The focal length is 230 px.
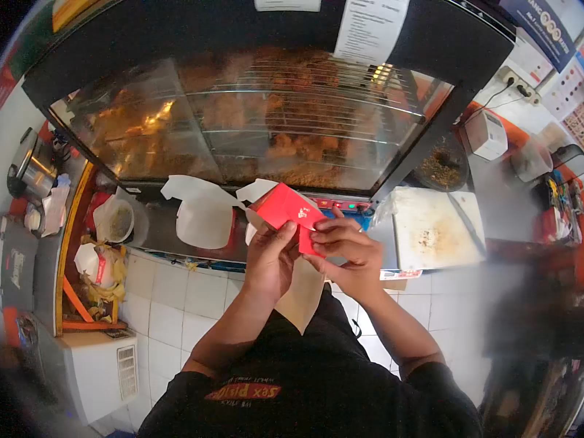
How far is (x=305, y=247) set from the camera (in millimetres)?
312

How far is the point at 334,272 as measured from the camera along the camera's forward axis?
29.5 cm

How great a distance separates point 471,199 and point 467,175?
108 mm

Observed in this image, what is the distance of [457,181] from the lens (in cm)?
68.9

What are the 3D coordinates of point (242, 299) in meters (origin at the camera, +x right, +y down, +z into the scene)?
(-0.077, 0.124, 0.324)

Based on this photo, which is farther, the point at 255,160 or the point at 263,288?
the point at 255,160

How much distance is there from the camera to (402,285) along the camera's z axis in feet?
3.842

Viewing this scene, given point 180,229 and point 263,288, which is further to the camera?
point 180,229

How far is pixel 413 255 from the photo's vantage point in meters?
0.658

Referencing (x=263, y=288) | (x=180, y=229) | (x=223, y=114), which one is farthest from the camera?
(x=180, y=229)

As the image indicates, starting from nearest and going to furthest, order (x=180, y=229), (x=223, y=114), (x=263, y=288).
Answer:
(x=263, y=288)
(x=223, y=114)
(x=180, y=229)

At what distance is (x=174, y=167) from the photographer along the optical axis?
24.26 inches

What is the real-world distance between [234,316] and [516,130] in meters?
1.487

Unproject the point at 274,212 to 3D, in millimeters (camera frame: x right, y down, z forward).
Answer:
(-26, -10, 329)

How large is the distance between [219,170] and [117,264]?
123.3 cm

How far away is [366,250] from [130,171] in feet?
2.566

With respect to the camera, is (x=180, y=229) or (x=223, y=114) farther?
(x=180, y=229)

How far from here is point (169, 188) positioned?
1.930 ft

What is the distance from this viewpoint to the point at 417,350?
0.302 meters

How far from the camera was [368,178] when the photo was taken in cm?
58.8

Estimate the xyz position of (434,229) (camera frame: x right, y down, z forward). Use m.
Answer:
(0.507, 0.039, 0.685)

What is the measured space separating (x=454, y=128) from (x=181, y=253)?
138.3 cm

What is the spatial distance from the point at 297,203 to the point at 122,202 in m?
0.717
